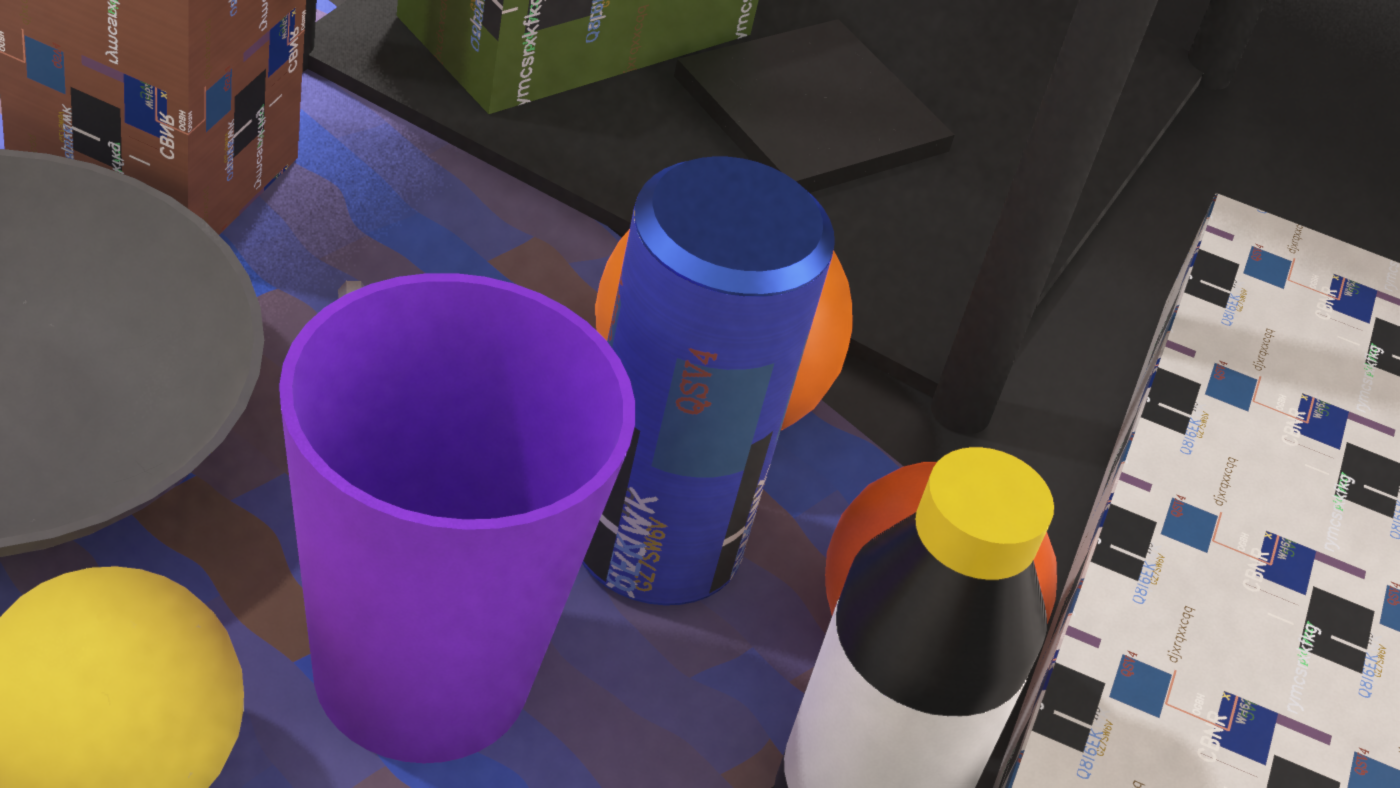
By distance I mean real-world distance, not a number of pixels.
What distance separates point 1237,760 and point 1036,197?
176 mm

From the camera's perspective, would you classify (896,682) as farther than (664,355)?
No

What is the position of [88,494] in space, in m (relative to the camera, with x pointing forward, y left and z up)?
(0.599, 0.177, -0.029)

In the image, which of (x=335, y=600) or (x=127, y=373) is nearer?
(x=335, y=600)

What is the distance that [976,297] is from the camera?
654 millimetres

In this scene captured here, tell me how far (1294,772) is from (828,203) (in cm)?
28.7

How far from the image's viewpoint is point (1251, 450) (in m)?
0.63

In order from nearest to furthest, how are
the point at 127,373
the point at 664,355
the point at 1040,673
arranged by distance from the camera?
the point at 664,355, the point at 1040,673, the point at 127,373

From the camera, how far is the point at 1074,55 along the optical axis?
58.5 cm

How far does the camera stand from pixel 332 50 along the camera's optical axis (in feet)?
2.50

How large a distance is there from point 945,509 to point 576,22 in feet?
1.07

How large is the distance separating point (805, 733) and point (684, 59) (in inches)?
12.72

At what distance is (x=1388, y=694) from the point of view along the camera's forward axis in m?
0.57

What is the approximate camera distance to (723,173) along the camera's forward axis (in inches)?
21.53

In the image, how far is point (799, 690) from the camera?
601mm

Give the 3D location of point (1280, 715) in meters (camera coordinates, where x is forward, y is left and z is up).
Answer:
(0.558, -0.156, -0.086)

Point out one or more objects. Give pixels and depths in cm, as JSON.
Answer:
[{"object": "can", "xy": [705, 368], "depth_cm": 54.0}, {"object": "cup", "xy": [445, 443], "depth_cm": 56.4}]

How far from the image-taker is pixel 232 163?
2.223 feet
